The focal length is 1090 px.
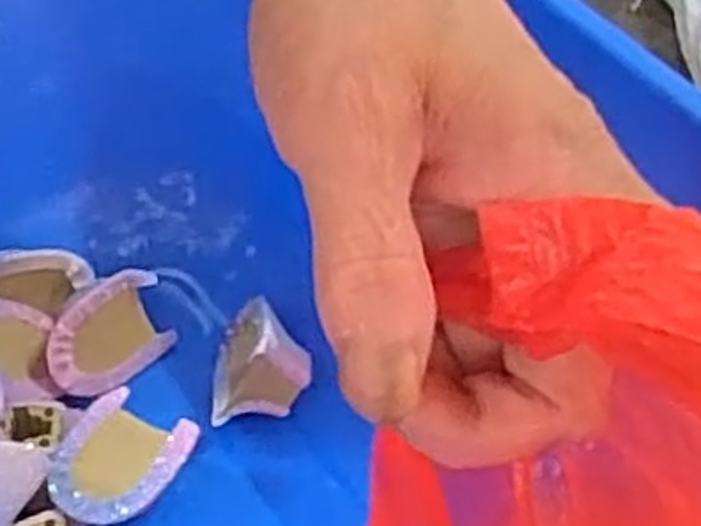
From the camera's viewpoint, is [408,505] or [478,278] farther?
[408,505]

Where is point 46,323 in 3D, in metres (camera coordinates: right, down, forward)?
(-0.127, 0.025, 0.453)

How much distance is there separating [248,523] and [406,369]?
0.260 m

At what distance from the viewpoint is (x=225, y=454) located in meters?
0.438

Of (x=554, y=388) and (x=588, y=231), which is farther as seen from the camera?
(x=554, y=388)

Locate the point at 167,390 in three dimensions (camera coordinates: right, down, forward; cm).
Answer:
(-7.8, 5.5, 46.5)

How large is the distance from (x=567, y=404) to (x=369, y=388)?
46mm

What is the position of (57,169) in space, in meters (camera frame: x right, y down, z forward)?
(-0.132, -0.042, 0.486)

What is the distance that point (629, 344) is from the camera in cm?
17.3

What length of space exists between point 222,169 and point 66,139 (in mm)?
72

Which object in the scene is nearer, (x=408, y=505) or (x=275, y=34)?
(x=275, y=34)

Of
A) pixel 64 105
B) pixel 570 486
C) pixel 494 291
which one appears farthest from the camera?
pixel 64 105

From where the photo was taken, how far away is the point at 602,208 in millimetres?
175

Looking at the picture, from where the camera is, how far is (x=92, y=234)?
500mm

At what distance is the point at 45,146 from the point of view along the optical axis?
0.481m

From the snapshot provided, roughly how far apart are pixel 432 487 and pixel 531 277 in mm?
120

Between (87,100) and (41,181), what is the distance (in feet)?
0.138

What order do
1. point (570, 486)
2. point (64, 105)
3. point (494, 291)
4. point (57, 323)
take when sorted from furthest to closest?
point (64, 105) → point (57, 323) → point (570, 486) → point (494, 291)

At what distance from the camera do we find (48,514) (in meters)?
0.391

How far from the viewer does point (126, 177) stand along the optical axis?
1.640 feet

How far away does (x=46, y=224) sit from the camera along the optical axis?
0.489 m

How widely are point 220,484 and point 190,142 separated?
16.2 centimetres

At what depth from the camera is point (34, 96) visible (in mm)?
472
